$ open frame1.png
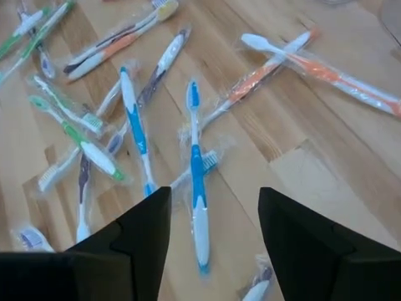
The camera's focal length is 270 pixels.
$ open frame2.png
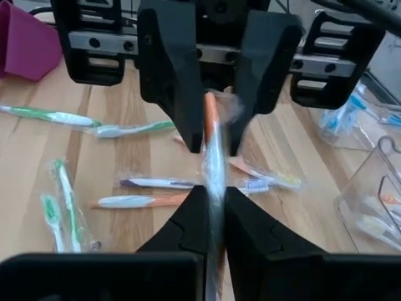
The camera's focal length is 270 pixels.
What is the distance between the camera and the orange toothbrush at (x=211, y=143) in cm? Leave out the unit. 10.6
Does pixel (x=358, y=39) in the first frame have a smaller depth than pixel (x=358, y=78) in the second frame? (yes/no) no
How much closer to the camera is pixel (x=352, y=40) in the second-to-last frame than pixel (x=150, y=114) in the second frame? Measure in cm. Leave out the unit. 13.4
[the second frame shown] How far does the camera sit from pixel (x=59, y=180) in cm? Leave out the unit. 29.7
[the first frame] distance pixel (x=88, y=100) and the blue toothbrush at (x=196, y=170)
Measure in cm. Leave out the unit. 18.7
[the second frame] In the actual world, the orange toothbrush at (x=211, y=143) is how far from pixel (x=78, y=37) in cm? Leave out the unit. 10.9
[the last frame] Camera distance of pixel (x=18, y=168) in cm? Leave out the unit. 30.5
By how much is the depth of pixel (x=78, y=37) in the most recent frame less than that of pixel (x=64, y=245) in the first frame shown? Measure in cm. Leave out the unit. 13.6
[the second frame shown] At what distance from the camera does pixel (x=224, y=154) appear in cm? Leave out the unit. 10.6
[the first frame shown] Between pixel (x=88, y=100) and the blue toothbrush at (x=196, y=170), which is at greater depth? pixel (x=88, y=100)
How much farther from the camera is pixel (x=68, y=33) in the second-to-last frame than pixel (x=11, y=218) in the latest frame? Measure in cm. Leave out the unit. 13.5
